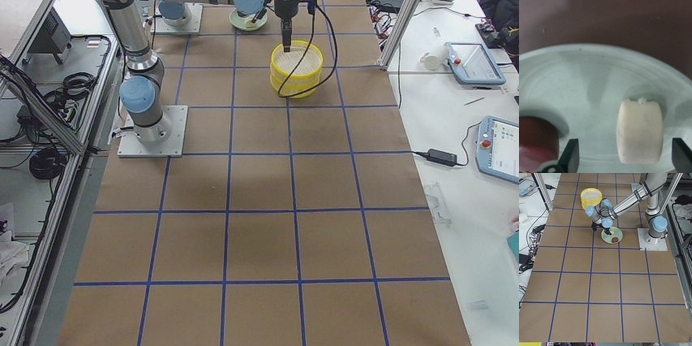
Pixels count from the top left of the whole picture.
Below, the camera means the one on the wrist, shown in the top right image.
Q1. Estimate the straight-line distance from the gripper tips to the cream bun at (639, 130).
A1. 3.2 cm

Q2. Need depth of the brown bun at (528, 141) from the camera.
A2. 15.4 cm

Q3. teleop check: sideways distance from claw to the brown bun at (528, 141)?
A3. 8.3 cm to the left

